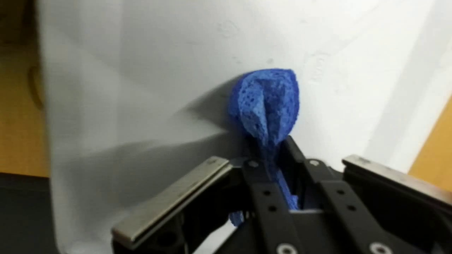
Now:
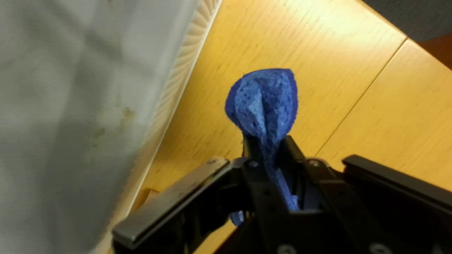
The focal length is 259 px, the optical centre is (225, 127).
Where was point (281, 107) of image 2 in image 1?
moved
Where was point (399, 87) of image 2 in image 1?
out of view
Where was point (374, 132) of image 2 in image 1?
out of view
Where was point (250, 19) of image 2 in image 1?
out of view
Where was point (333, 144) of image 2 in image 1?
out of view
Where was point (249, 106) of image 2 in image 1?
moved
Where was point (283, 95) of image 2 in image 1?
moved
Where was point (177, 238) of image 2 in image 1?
on the gripper
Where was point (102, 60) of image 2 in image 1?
out of view
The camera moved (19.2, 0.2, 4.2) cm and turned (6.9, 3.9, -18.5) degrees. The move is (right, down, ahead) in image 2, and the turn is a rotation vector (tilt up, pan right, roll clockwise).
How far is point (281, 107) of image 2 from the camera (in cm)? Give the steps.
Match in image 1: it moved, so can't triangulate
Depth by eye ≈ 14.7 cm
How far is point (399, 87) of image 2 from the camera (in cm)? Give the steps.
Match in image 1: out of view, so can't triangulate
Depth by eye ≈ 29.9 cm
